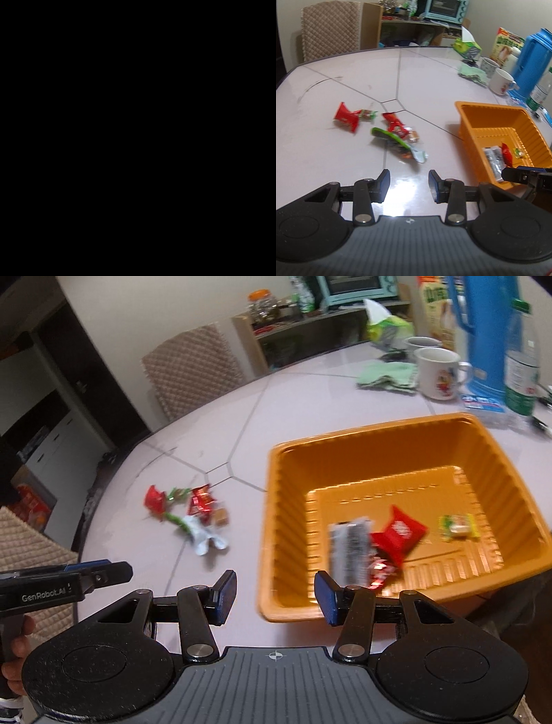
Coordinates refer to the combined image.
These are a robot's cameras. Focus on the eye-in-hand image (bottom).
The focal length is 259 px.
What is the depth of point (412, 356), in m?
0.433
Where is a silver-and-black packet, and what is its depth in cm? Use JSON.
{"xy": [350, 551], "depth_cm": 23.7}
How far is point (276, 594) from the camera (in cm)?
20.4
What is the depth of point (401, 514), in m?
0.249
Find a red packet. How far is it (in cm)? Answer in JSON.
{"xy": [398, 534], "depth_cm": 22.6}
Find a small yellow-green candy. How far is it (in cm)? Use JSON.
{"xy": [457, 527], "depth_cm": 22.3}
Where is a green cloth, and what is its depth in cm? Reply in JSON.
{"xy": [388, 374], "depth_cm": 41.2}
